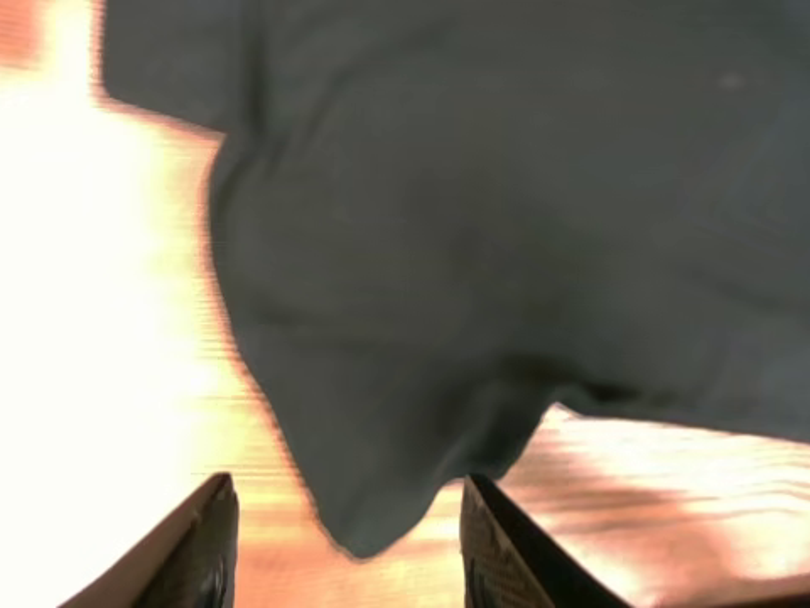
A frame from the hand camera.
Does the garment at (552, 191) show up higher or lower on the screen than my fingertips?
higher

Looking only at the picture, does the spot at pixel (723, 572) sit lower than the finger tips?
yes

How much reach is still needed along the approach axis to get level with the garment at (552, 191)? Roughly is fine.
25 cm

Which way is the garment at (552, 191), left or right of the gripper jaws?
right

